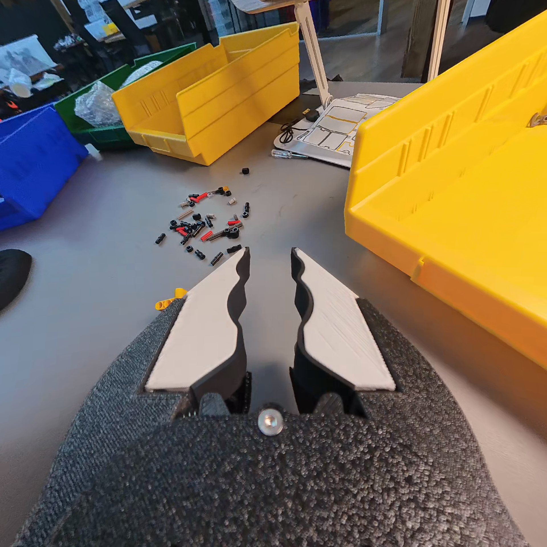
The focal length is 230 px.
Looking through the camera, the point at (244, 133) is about 40 centimetres away.
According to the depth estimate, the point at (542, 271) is 16 centimetres from the camera.
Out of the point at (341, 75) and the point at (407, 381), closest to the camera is the point at (407, 381).
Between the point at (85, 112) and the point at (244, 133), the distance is 34 centimetres.
